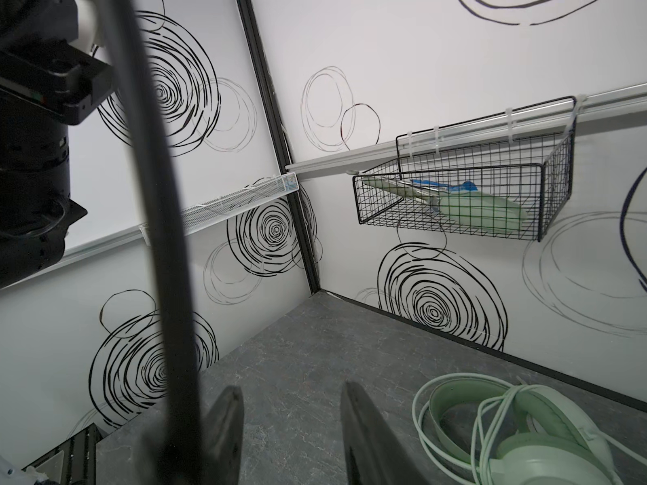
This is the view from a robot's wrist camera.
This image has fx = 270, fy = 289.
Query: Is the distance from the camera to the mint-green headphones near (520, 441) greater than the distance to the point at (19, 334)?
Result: No.
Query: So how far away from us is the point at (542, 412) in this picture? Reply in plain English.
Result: The camera sees the point at (542, 412) at a depth of 38.0cm.
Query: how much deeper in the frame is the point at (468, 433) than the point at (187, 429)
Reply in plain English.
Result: Seen from the camera, the point at (468, 433) lies further off than the point at (187, 429) by about 40.4cm.
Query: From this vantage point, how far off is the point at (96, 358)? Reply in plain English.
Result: The depth of the point at (96, 358) is 59.2cm.
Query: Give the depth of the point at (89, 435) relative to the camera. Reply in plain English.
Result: The point at (89, 435) lies at roughly 56.5cm from the camera.
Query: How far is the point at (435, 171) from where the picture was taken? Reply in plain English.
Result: The point at (435, 171) lies at roughly 50.6cm from the camera.
